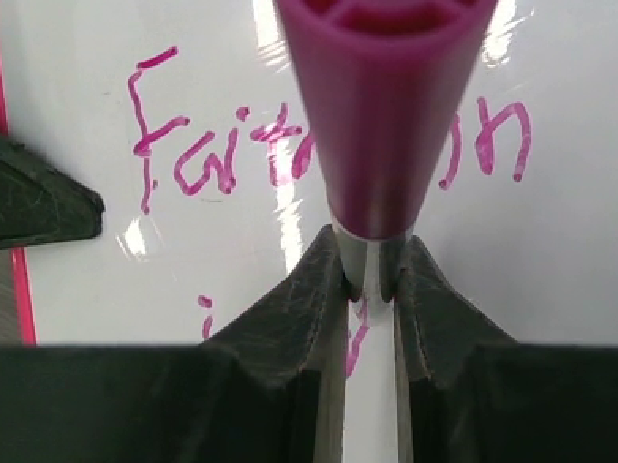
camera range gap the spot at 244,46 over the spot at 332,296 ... 9.0 centimetres
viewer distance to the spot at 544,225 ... 17.1 centimetres
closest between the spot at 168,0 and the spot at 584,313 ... the spot at 584,313
